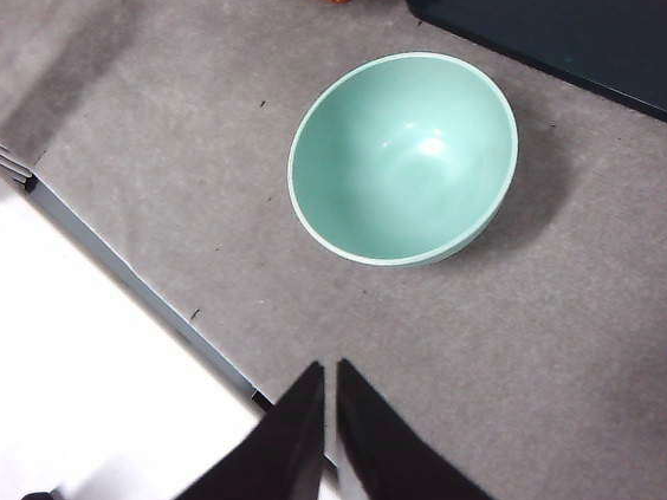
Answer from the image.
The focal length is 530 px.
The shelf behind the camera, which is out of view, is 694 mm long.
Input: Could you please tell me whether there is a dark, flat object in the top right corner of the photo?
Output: Yes, there is a dark, flat object in the top right corner.
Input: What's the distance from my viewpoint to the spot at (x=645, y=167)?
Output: About 28.5 cm from the camera.
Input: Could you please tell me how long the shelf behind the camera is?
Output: The shelf behind the camera is 694 mm long.
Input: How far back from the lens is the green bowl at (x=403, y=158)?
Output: That's 33.2 cm.
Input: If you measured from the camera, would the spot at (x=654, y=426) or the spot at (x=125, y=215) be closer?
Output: That would be the spot at (x=654, y=426).
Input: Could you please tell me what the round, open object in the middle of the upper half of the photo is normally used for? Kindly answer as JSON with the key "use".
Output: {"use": "holding food or other small items"}
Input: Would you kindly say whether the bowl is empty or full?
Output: The bowl is empty.
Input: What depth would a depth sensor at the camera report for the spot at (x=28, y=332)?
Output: Approximately 40.1 cm.
